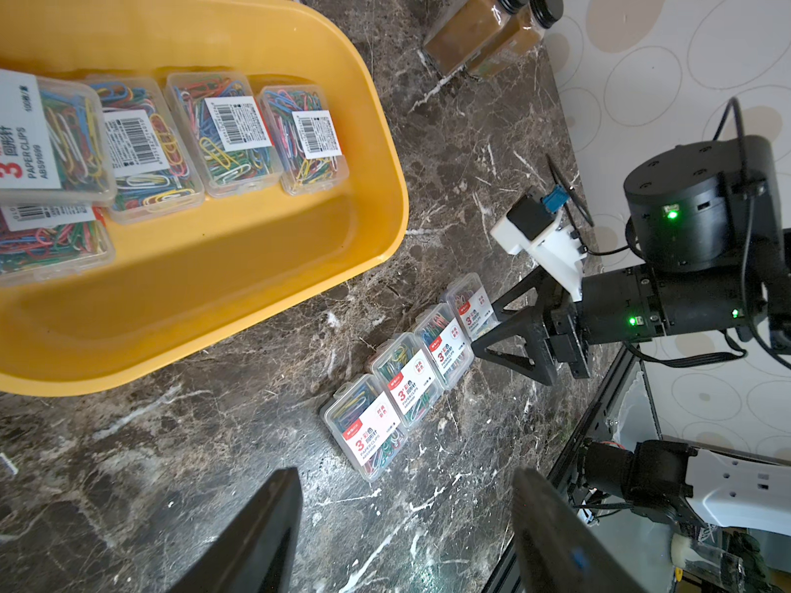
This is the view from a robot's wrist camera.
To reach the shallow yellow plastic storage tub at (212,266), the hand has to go left.
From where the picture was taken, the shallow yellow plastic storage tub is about 0.227 m away.
